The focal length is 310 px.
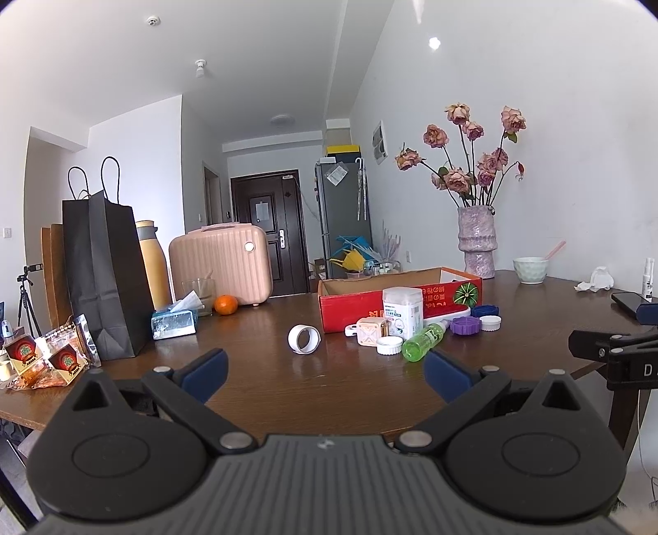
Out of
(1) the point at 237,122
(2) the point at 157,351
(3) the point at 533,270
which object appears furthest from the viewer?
(1) the point at 237,122

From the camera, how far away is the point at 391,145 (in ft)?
7.519

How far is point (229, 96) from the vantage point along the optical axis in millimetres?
2912

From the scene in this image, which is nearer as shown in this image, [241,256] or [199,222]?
[241,256]

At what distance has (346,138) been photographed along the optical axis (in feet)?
12.621

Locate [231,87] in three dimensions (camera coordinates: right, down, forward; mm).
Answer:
(-1023, -2000, 2725)

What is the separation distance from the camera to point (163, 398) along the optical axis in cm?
7.3

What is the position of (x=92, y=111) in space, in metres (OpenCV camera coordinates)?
(-2.581, -1.803, 2.273)

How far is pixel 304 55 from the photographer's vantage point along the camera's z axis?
2.315 metres

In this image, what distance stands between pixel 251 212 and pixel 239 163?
880mm

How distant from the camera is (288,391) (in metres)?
0.347

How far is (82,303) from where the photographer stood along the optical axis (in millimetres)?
448

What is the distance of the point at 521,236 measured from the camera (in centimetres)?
93.7

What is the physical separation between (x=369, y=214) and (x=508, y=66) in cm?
265.6

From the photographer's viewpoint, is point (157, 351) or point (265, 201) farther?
point (265, 201)

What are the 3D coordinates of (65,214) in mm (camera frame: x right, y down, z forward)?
(-500, -116, 420)

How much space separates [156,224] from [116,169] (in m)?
0.862

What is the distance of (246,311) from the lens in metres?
0.813

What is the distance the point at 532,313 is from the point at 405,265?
1903mm

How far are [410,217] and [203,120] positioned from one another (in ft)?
9.863

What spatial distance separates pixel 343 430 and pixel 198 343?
40.8 centimetres

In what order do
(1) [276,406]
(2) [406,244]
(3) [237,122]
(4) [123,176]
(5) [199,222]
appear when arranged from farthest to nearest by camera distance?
(3) [237,122], (5) [199,222], (4) [123,176], (2) [406,244], (1) [276,406]

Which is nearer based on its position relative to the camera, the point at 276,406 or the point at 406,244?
the point at 276,406
